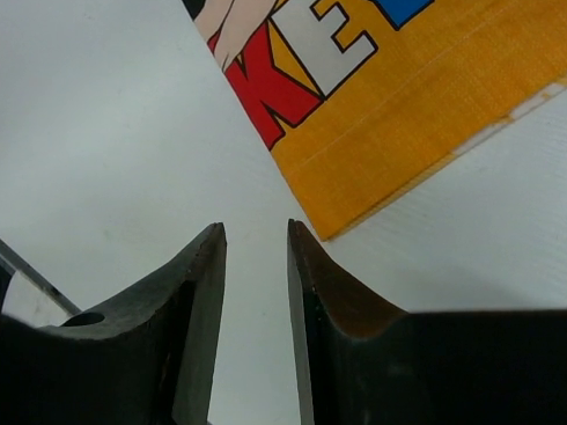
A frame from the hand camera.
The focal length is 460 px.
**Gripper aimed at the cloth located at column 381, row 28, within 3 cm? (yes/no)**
No.

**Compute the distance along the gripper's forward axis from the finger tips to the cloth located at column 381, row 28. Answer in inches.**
6.0 in.

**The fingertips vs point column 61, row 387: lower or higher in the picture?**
Higher.

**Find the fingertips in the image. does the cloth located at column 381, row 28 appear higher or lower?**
Higher.

